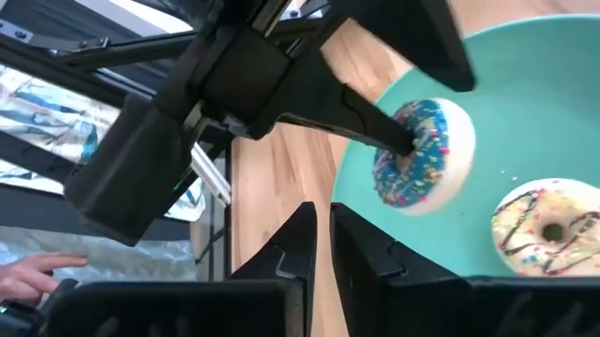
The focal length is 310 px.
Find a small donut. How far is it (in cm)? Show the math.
Location: (419, 179)
Edges: (399, 211), (450, 102)
Apparent span = sqrt((450 - 399)^2 + (211 - 102)^2) = 120 px
True span ≈ 4.4 cm
Depth = focal length * true span / apparent span = 310 * 4.4 / 120 = 11.4 cm
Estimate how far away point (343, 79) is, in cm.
31.5
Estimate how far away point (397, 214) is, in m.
0.212
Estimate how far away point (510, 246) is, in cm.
14.1
